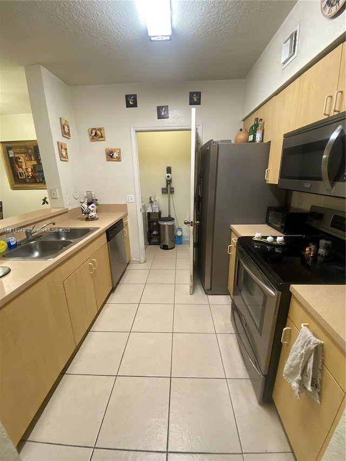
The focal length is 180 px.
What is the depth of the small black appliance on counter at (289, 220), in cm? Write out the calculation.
Opposite edges: (266, 217), (306, 225)
True size ≈ 34.9 cm
Size in pixels = √((306 - 266)² + (225 - 217)²) = 41 px
Distance = focal length · true size / size in pixels = 180 · 34.9 / 41 = 153.2 cm
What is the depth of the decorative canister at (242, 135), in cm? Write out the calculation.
Opposite edges: (241, 128), (241, 143)
True size ≈ 16.2 cm
Size in pixels = 143 - 128 = 15 px
Distance = focal length · true size / size in pixels = 180 · 16.2 / 15 = 194.4 cm
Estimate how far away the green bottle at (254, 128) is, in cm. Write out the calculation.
Opposite edges: (255, 117), (250, 142)
True size ≈ 26.3 cm
Size in pixels = √((255 - 250)² + (142 - 117)²) = 25 px
Distance = focal length · true size / size in pixels = 180 · 26.3 / 25 = 189.4 cm
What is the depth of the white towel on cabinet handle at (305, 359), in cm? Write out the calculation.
Opposite edges: (303, 324), (298, 397)
True size ≈ 30.1 cm
Size in pixels = √((303 - 298)² + (397 - 324)²) = 73 px
Distance = focal length · true size / size in pixels = 180 · 30.1 / 73 = 74.2 cm
